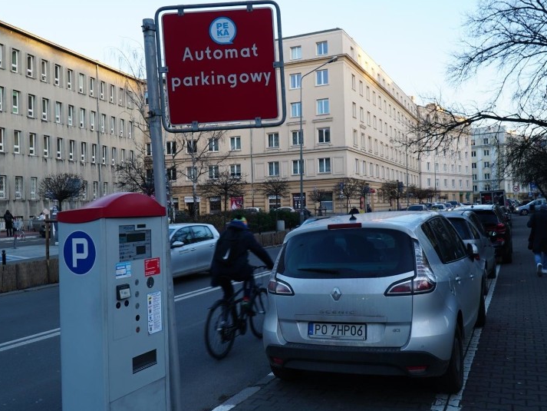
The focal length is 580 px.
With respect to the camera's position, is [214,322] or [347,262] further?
[214,322]

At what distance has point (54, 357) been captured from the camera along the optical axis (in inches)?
287

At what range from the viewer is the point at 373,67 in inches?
2872

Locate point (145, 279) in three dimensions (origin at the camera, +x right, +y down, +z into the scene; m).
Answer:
(-0.79, 0.46, 3.59)

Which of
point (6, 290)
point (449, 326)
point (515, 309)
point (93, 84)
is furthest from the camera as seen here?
point (93, 84)

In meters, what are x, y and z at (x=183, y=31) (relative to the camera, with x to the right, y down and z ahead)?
(-0.59, -1.14, 3.77)

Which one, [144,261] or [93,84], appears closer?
[144,261]

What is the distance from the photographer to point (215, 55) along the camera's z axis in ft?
12.1

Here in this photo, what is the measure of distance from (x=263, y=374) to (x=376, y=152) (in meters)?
68.2

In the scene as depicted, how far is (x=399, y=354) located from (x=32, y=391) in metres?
3.71

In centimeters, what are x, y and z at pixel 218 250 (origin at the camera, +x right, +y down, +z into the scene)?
(-72, 58, 751)

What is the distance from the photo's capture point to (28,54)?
49633 millimetres

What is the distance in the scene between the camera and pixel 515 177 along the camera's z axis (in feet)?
124

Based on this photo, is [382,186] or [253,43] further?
[382,186]

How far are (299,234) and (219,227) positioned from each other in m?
27.6

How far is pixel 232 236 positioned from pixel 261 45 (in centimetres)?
408

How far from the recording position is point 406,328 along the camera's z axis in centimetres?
474

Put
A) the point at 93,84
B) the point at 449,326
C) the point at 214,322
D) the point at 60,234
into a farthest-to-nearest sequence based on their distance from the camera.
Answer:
the point at 93,84 > the point at 214,322 > the point at 449,326 > the point at 60,234

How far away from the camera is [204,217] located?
111 ft

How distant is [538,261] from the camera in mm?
14340

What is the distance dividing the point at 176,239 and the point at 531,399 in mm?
11176

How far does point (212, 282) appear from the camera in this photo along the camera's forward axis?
25.2 ft

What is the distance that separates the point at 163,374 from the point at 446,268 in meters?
2.93
